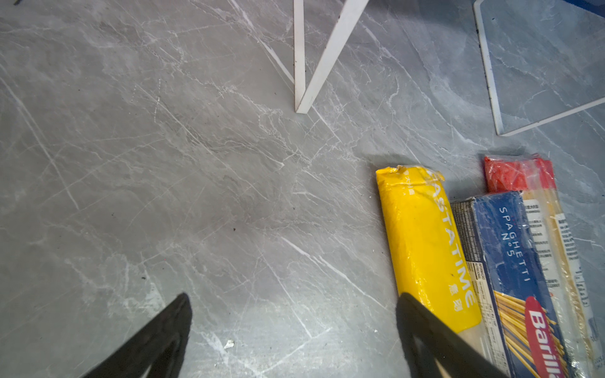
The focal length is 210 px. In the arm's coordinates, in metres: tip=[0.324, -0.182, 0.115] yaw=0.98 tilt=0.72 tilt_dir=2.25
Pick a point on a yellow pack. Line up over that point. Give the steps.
Yellow pack: pixel (427, 256)
Spot straight below the gripper: (264, 270)
Offset right in the image ≈ 0.148 m
Offset up in the image ≈ 0.010 m
Image right, in the arm's axes = (cos(yaw), sin(yaw)) = (cos(0.98), sin(0.98)) = (0.557, 0.830)
Image up, in the arm's axes = (-sin(yaw), cos(yaw)) = (-0.830, 0.557)
Move = offset right × image right + offset up × image up = 0.148 × (0.557, 0.830) + 0.010 × (-0.830, 0.557) = (0.074, 0.128) m
Target = tip + move = (0.324, -0.182) + (0.074, 0.128) = (0.398, -0.054) m
Length of the move = √(0.074² + 0.128²) = 0.148 m
Lined up to begin with (within 0.02 m)? 0.148 ≥ 0.02, so no
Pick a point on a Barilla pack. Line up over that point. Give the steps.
Barilla pack: pixel (517, 311)
Spot straight below the gripper: (264, 270)
Offset right in the image ≈ 0.233 m
Offset up in the image ≈ -0.037 m
Image right, in the arm's axes = (cos(yaw), sin(yaw)) = (cos(0.98), sin(0.98)) = (0.557, 0.830)
Image up, in the arm's axes = (-sin(yaw), cos(yaw)) = (-0.830, 0.557)
Move = offset right × image right + offset up × image up = 0.233 × (0.557, 0.830) + (-0.037) × (-0.830, 0.557) = (0.160, 0.173) m
Target = tip + move = (0.324, -0.182) + (0.160, 0.173) = (0.484, -0.009) m
Length of the move = √(0.160² + 0.173²) = 0.236 m
Lined up to begin with (within 0.02 m)? 0.236 ≥ 0.02, so no
